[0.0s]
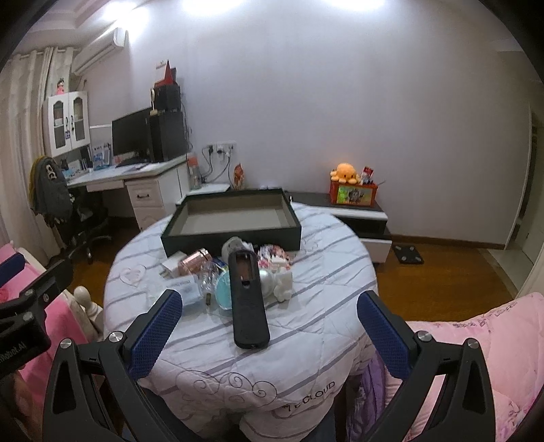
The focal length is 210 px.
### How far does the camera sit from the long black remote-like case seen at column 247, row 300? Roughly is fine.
0.27 m

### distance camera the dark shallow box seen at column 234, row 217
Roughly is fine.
0.56 m

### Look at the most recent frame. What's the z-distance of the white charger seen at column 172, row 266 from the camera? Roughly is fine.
0.35 m

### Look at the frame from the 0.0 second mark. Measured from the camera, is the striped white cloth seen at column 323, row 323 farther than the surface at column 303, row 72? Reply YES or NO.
NO

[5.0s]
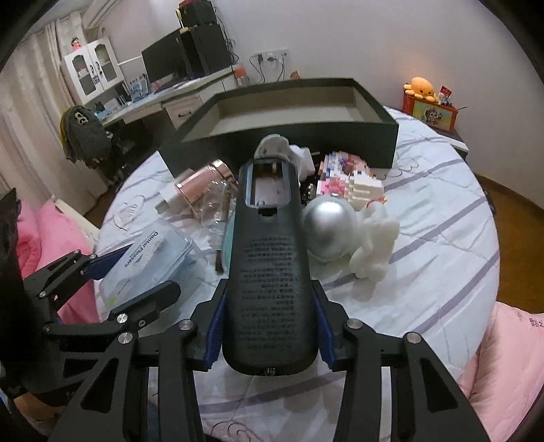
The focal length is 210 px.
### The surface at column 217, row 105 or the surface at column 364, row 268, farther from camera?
The surface at column 217, row 105

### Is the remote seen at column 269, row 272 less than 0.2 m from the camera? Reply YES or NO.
YES

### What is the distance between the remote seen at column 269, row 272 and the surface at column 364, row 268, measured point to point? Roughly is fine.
0.06 m

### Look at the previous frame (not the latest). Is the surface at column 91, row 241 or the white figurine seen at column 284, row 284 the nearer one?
The white figurine seen at column 284, row 284

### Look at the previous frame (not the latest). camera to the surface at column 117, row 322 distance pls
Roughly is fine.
0.25 m

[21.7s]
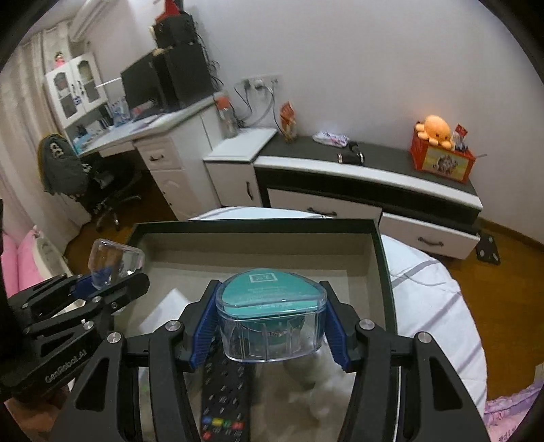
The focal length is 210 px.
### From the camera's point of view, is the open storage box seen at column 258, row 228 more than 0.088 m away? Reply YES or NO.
YES

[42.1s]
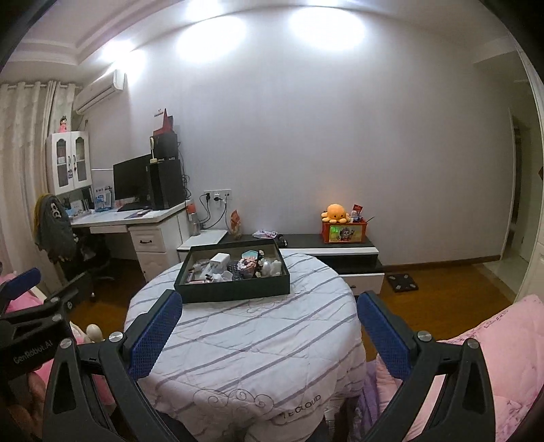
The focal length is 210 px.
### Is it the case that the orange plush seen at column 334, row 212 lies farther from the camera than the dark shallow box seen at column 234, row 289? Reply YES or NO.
YES

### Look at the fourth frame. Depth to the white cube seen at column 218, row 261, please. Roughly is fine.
0.56 m

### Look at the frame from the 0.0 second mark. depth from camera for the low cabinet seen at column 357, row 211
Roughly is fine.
1.31 m

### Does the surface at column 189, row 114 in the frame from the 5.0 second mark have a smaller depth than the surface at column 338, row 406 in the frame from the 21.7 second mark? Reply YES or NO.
NO

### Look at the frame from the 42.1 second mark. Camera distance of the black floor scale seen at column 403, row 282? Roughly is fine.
1.55 m

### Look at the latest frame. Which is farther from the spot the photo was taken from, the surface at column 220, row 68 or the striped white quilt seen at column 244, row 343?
The surface at column 220, row 68

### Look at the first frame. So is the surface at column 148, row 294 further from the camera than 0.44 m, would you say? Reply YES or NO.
NO

